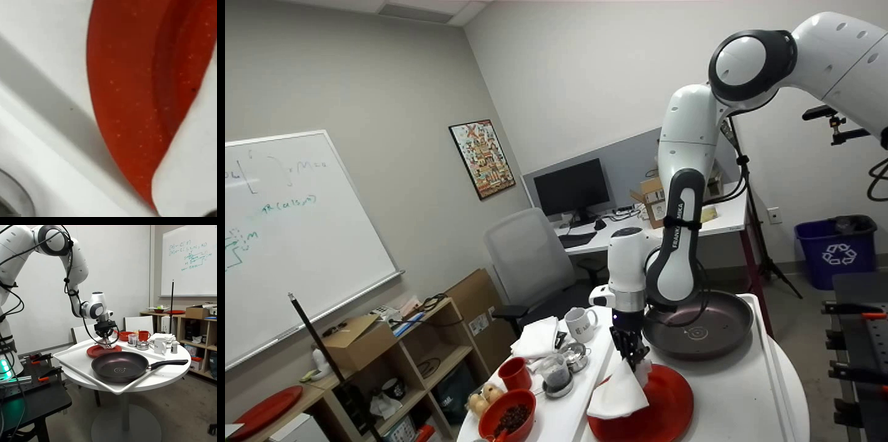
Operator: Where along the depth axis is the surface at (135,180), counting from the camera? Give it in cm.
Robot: 28.2 cm
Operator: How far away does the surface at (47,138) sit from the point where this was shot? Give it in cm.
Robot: 28.1 cm
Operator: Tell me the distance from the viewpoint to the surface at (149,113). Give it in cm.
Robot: 25.6 cm
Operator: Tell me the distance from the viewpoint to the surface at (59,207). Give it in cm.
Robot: 35.7 cm
